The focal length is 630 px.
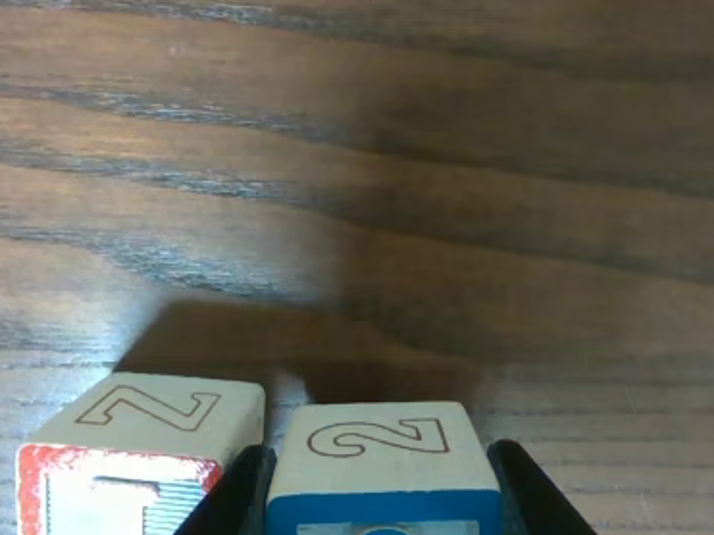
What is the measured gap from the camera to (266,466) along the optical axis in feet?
0.284

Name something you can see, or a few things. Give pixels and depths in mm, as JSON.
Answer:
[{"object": "red-edged block", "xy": [139, 480], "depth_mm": 88}]

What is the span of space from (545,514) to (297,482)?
30 millimetres

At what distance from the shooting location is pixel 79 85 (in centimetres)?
11.0

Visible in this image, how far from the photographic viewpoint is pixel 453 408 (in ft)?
0.333

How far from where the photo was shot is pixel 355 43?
106mm

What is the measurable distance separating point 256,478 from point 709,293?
0.084m

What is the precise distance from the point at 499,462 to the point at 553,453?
3.7 centimetres

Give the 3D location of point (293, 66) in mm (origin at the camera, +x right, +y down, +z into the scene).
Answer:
(-11, -35, 107)

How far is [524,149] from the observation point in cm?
10.8

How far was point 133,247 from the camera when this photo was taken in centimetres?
11.4

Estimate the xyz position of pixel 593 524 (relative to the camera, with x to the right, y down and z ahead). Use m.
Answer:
(0.045, 0.049, 0.118)

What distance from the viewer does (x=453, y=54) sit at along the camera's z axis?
10.6cm

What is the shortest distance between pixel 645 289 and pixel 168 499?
0.086 meters

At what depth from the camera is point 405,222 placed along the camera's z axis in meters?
0.111
